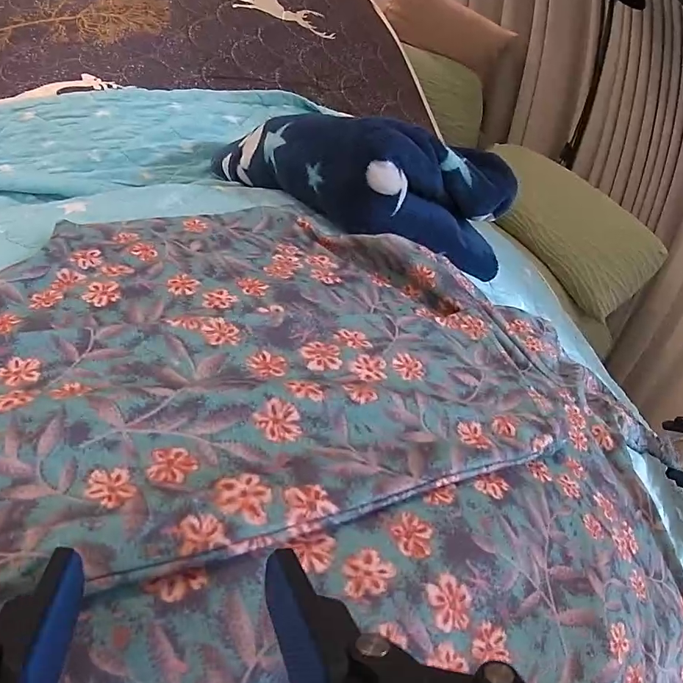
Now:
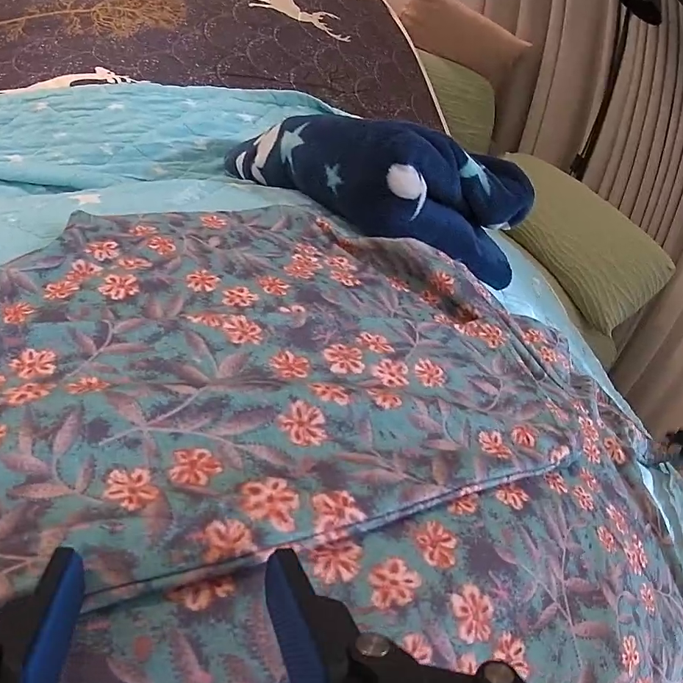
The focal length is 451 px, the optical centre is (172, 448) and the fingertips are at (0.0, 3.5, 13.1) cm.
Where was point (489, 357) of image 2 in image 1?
[470, 349]
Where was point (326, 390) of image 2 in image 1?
[301, 387]
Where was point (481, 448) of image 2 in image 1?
[459, 439]
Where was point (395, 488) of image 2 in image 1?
[369, 480]
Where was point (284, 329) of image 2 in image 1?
[262, 329]
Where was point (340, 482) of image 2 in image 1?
[313, 476]
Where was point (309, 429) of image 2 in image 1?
[284, 426]
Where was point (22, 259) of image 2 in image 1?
[9, 270]
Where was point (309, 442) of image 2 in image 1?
[284, 439]
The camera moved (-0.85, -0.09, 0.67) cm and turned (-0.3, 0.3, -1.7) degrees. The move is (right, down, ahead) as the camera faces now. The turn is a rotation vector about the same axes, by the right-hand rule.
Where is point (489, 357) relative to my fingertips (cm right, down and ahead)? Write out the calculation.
In image 1: (470, 349)
Lens distortion: too large to triangulate
Estimated depth ≈ 20.6 cm
Right of the camera ≈ 18.0 cm
Down from the camera ≈ -5.1 cm
From the fingertips = (right, down, depth) - fingertips = (18.0, -5.1, 20.6) - (0.0, 3.5, 13.1) = (18.0, -8.6, 7.5) cm
If I closed now, would that point be between the fingertips? no
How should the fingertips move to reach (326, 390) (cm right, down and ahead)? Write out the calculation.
In image 1: (301, 387)
Lens distortion: small
With the camera's turn undone = (301, 387) rotated by (0.3, -0.3, 1.7) degrees = (300, 389)
Parallax in x = 300 - 326 = -26 px
Pixels from centre = 300 - 172 = 128 px
Depth = (focal length × move right - pixels from centre × move ahead) / parallax = (451 × (-0.85) - 128 × 0.67) / (-26) = (-383.35 - 85.76) / (-26) = -469.11 / (-26) = 18.0 cm
Right of the camera ≈ 6.5 cm
Down from the camera ≈ -2.4 cm
From the fingertips = (right, down, depth) - fingertips = (6.5, -2.4, 18.0) - (0.0, 3.5, 13.1) = (6.5, -5.9, 4.9) cm
If I closed now, would that point be between the fingertips? no
